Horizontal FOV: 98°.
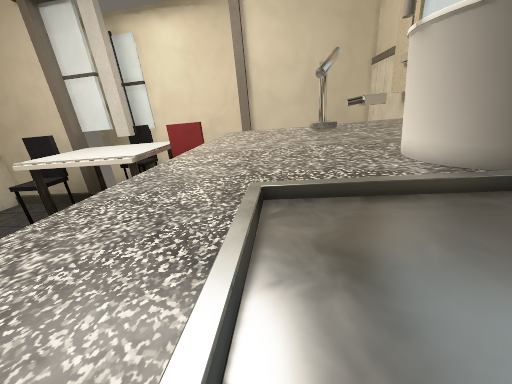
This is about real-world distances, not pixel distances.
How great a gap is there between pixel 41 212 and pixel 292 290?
158.75 inches

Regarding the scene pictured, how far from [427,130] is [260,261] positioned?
17.80 inches

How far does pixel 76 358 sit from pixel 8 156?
4.613 meters

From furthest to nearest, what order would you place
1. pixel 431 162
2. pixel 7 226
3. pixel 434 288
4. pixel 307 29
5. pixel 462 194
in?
1. pixel 7 226
2. pixel 307 29
3. pixel 431 162
4. pixel 462 194
5. pixel 434 288

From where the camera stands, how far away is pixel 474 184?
272mm

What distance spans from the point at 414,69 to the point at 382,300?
49.9 cm

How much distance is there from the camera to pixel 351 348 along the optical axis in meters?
0.115

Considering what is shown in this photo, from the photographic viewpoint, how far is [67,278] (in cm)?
21.3

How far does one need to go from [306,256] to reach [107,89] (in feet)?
11.003

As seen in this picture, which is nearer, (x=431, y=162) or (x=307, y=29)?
(x=431, y=162)

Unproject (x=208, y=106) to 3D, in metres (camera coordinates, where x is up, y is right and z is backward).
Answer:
(1.144, -0.636, -2.976)

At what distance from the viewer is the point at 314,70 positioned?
2.329 m

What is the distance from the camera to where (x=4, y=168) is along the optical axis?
322.4 centimetres

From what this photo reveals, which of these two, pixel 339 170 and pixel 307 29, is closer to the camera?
pixel 339 170

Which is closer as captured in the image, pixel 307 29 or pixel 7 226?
pixel 307 29

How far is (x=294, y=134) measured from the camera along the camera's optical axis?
108.2 cm

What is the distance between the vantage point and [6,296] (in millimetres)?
197

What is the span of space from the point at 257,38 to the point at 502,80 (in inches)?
95.96

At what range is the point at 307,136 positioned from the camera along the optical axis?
975mm

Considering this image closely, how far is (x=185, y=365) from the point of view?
3.78 inches

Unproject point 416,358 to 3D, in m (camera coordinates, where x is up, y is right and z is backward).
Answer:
(-0.081, 0.078, -0.108)

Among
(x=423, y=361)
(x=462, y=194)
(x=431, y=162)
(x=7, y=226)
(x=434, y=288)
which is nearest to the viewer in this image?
(x=423, y=361)

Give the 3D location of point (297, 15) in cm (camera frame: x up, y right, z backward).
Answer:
(172.9, 40.7, -217.9)
